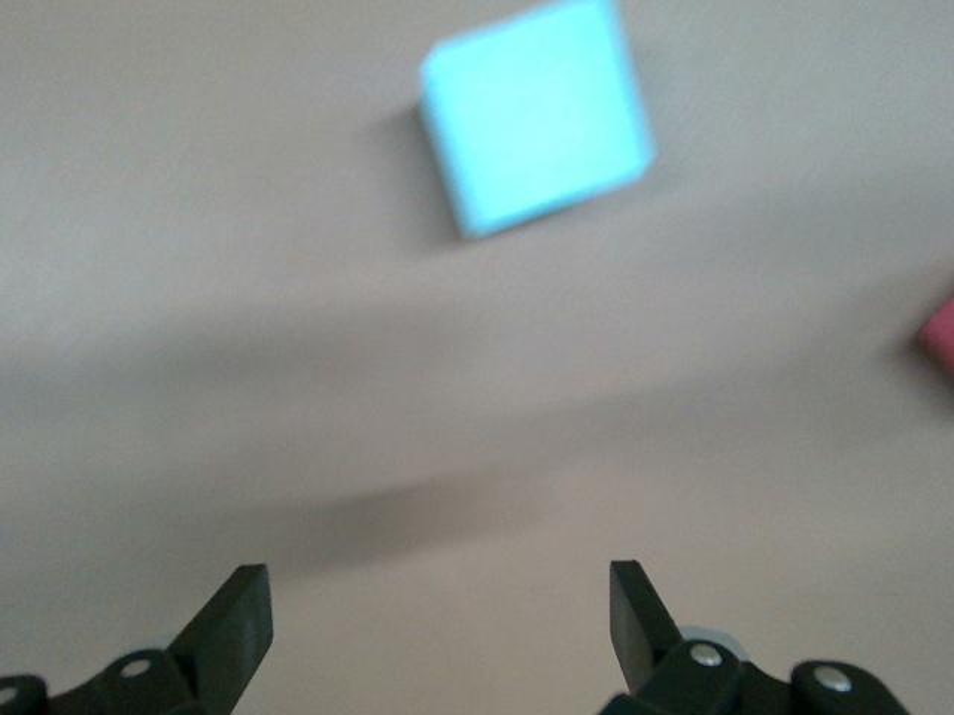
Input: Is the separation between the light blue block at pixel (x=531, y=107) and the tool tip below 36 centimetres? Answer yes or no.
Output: Yes.
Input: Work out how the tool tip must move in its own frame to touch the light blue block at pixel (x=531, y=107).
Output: Right 2.8 centimetres, up 13.9 centimetres, forward 4.2 centimetres.
